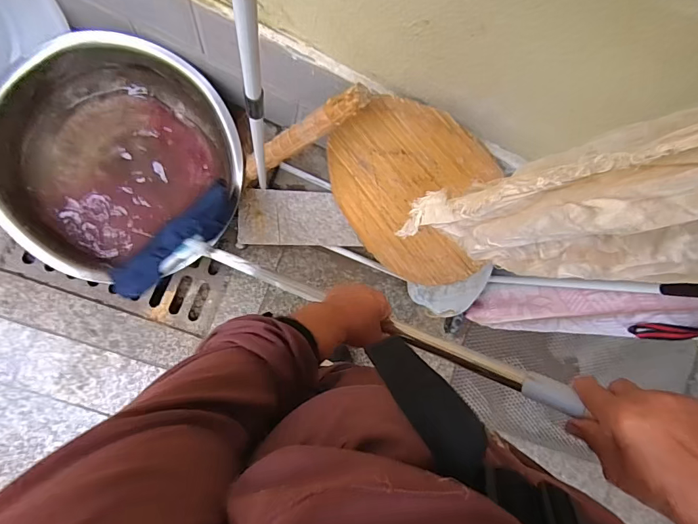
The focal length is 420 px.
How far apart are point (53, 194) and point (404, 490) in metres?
1.196

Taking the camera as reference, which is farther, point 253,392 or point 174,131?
point 174,131

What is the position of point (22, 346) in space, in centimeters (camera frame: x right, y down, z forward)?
(-79.4, 20.7, 104.5)

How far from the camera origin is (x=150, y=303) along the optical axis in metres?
1.116

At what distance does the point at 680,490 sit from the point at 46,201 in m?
1.280

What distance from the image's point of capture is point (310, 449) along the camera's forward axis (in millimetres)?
198

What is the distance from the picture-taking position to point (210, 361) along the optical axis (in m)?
0.297

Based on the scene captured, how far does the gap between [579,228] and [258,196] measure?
0.921 meters

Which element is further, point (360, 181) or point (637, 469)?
point (360, 181)

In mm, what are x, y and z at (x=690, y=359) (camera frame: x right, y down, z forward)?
(1167, 333, 1363)

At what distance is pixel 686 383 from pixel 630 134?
1545 mm

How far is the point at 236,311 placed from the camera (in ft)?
3.776

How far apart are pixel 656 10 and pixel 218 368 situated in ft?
1.987

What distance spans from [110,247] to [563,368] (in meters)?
1.385

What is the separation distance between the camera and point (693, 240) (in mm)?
292

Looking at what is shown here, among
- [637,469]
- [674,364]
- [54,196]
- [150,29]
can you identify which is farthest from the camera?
[674,364]

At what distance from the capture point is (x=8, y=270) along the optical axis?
105.5cm

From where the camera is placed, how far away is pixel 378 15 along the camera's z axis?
25.69 inches

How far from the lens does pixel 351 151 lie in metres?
0.978

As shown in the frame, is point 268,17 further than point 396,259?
No

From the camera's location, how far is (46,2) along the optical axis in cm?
100.4

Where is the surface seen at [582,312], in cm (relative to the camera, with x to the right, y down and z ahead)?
(48.4, 10.4, 83.7)

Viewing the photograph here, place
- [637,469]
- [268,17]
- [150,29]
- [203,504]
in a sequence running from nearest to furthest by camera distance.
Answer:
1. [203,504]
2. [637,469]
3. [268,17]
4. [150,29]
